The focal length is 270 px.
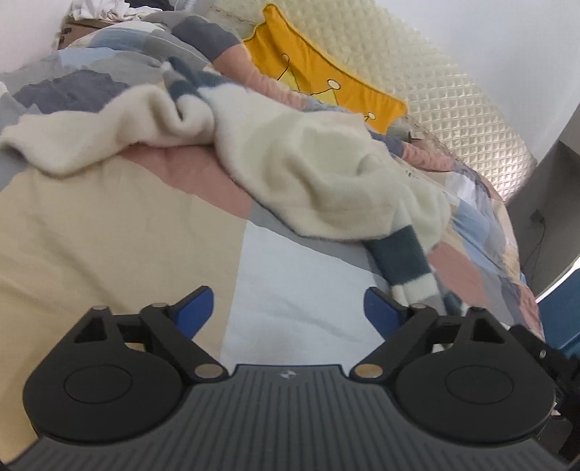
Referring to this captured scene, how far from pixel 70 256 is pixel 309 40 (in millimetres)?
989

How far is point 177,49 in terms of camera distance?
479mm

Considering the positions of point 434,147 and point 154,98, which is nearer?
point 154,98

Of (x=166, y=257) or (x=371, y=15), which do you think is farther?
(x=371, y=15)

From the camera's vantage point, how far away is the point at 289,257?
292 millimetres

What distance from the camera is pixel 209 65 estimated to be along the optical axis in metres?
0.525

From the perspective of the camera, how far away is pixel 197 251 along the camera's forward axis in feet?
0.771

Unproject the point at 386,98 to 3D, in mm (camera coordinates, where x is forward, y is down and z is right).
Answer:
(896, -479, 361)

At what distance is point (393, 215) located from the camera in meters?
0.367

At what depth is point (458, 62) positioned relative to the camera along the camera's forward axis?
93.3 cm

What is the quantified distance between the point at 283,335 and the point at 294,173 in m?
0.215

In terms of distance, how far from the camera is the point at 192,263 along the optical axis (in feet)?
0.726

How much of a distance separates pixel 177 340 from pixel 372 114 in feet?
3.091

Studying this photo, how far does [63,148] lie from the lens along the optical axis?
0.201 m

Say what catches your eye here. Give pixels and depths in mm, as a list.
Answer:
- cream sweater (319, 170): 353 mm
- bed (119, 232): 192 mm

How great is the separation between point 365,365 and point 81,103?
0.424 metres

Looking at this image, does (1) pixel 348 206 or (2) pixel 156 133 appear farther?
(1) pixel 348 206

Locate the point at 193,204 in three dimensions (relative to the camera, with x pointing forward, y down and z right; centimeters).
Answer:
(27.5, -2.3, -10.2)
